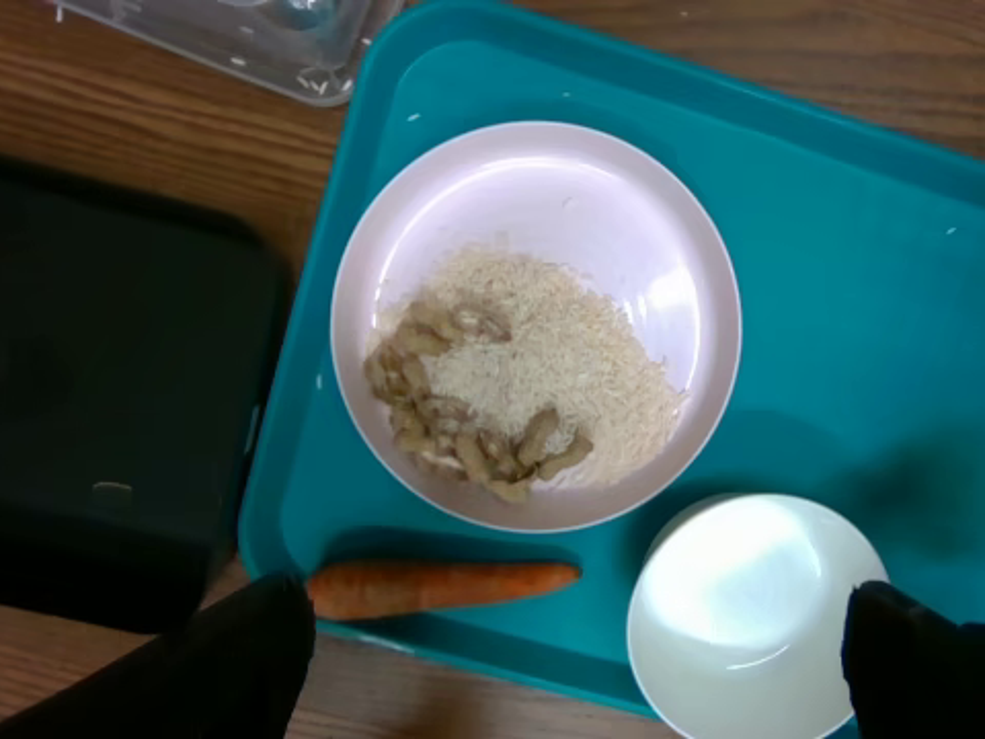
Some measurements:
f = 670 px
estimated width of the white bowl at column 540, row 187: 18.6 centimetres
